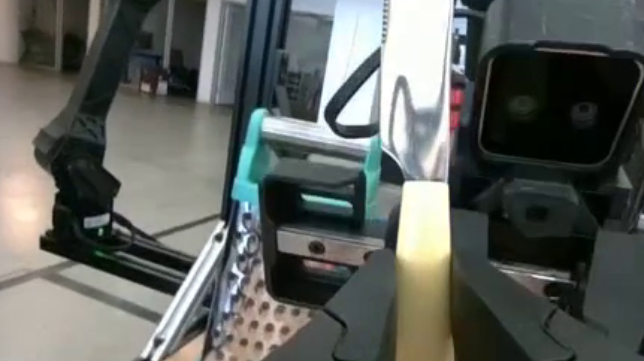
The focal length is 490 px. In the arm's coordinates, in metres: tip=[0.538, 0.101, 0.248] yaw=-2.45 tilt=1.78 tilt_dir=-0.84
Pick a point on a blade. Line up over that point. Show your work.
Blade: pixel (414, 64)
Where the gripper would land: (420, 268)
Offset right in the picture ≈ -0.011 m
Offset up in the picture ≈ -0.005 m, after correcting for the viewing angle (in raw pixels, the point is above the landing spot)
Picture right, in the arm's axes = (cos(yaw), sin(yaw)) = (cos(-2.45), sin(-2.45)) = (-0.770, -0.638)
Picture up, in the arm's axes = (-sin(yaw), cos(yaw)) = (0.638, -0.770)
Move = offset right × picture right + offset up × picture up = -0.011 × (-0.770, -0.638) + (-0.005) × (0.638, -0.770) = (0.005, 0.011) m
Target = tip + move = (0.538, 0.101) + (0.005, 0.011) = (0.543, 0.112) m
Length of the move = √(0.005² + 0.011²) = 0.012 m
Lined up already (within 0.02 m)? 0.012 < 0.02, so yes
